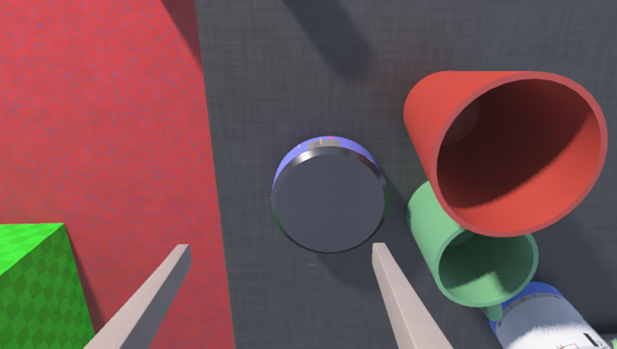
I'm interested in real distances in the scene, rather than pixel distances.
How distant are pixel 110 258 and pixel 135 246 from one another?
0.103 m

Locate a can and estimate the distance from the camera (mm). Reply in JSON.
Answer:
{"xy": [329, 195], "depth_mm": 280}

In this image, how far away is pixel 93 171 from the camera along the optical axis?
1236 mm

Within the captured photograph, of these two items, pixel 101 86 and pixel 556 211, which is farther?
pixel 101 86

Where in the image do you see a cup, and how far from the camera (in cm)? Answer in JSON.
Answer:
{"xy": [506, 146], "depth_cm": 25.4}

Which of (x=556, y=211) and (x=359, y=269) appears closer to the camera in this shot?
(x=556, y=211)

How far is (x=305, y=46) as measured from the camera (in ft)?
0.912

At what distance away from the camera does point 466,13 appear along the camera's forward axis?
270mm

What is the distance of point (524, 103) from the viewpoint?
232mm

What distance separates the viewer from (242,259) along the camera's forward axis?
1.115 feet

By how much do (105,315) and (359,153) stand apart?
148.4cm

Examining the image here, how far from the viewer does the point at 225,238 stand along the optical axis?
33.3 centimetres

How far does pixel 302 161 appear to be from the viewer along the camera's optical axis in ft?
0.890

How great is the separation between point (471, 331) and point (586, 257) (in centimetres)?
11.7

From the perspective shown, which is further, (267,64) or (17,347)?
(17,347)

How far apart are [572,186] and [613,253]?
7.73 inches

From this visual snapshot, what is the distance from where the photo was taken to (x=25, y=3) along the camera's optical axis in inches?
41.95

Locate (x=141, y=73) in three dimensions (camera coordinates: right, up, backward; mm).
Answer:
(-473, 288, -1129)

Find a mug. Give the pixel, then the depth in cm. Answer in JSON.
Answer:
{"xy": [470, 257], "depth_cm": 30.9}

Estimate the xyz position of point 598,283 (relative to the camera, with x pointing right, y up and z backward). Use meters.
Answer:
(0.253, -0.095, -0.347)
